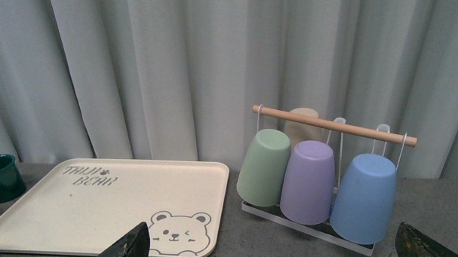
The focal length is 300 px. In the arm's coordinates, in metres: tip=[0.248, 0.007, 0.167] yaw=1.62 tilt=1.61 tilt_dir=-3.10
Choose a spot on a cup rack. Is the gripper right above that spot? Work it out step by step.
Cup rack: at (322, 230)
Where the gripper would land: below the image
Error right in the image ~ 0.113 m
Error up in the image ~ 0.293 m
Image right, in the arm's axes = (cos(yaw), sin(yaw)) = (cos(1.62), sin(1.62)) = (-0.049, 0.999)
Image up, in the arm's axes = (-sin(yaw), cos(yaw)) = (-0.999, -0.049)
Move = error right * image right + error up * image up = 0.113 * (-0.049, 0.999) + 0.293 * (-0.999, -0.049) = (-0.298, 0.099) m
New position = tip + move = (0.248, 0.007) + (-0.298, 0.099) = (-0.050, 0.106) m
Length of the move = sqrt((-0.298)**2 + 0.099**2) = 0.314 m
Lined up (within 0.02 m)? 0.314 >= 0.02, so no
